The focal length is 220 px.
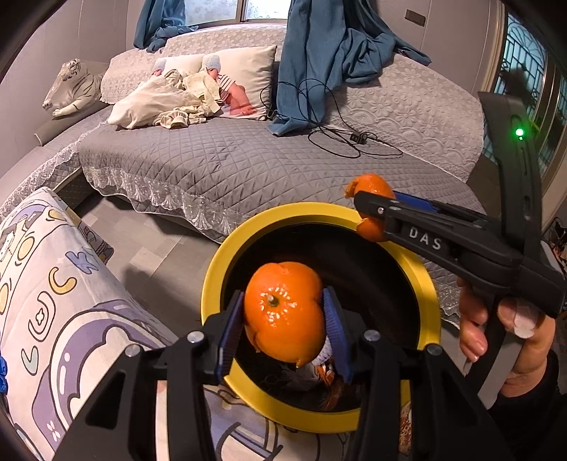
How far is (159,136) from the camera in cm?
62.6

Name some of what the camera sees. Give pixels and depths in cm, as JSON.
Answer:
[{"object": "bin", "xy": [213, 280], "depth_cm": 20.2}]

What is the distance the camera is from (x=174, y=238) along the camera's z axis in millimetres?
880

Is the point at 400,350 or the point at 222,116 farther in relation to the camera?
the point at 222,116

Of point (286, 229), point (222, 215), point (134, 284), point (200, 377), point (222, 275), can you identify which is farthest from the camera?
point (134, 284)

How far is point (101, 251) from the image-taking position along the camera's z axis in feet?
1.705

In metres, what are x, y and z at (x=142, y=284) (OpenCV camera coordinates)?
(-0.555, 0.169, 0.717)

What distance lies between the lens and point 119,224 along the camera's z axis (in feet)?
2.914

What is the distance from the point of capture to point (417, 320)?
22.6 cm

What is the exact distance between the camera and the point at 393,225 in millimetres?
116

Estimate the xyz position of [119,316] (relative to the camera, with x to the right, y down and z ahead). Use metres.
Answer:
(-0.165, 0.076, 0.163)

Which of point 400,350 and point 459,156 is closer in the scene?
point 400,350

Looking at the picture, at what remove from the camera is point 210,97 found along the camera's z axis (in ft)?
2.456

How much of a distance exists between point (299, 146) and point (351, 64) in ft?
1.637

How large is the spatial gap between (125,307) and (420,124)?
112.5cm

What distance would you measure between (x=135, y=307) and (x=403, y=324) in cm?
35.3

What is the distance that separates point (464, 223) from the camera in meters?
0.079

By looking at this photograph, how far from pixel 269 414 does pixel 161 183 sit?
675 mm
